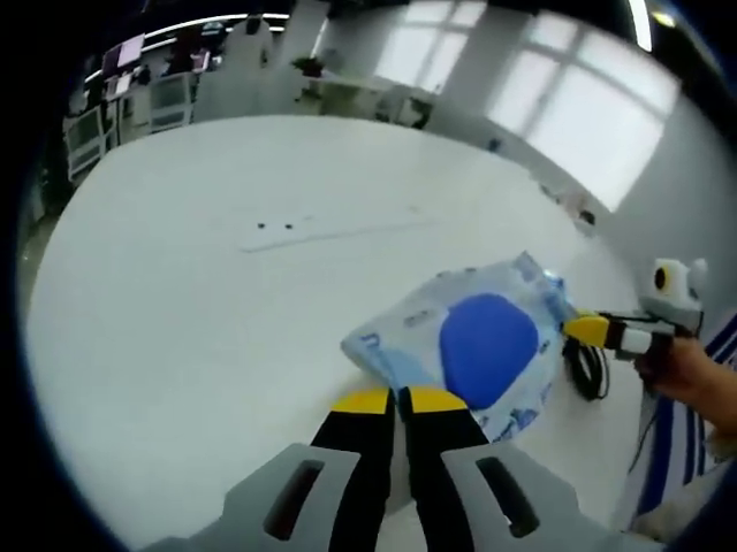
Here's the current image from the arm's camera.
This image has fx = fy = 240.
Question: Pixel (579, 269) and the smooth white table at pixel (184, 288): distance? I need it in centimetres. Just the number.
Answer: 80.5

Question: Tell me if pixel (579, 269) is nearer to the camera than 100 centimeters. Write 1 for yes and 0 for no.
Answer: 1

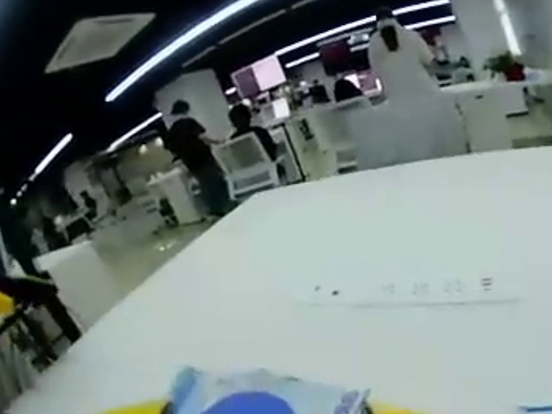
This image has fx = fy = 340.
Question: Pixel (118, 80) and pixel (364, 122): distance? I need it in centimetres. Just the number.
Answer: 468.5

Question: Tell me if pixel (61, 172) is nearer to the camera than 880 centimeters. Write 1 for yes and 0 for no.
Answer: 1

